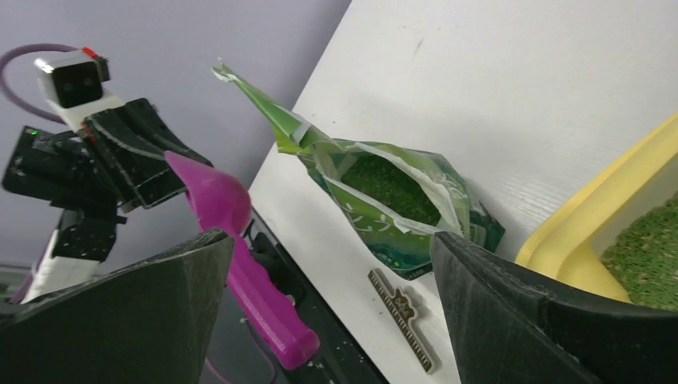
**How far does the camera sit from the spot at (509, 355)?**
Looks like 8.2 centimetres.

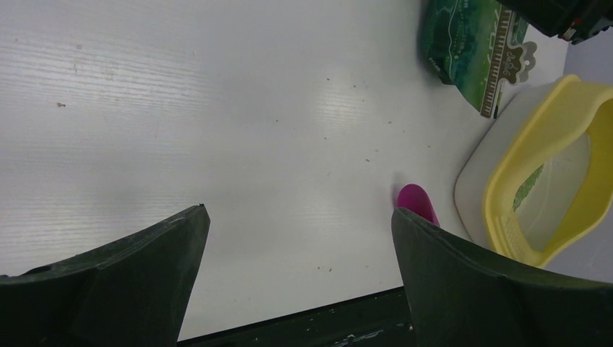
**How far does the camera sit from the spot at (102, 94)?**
Looks like 28.2 centimetres.

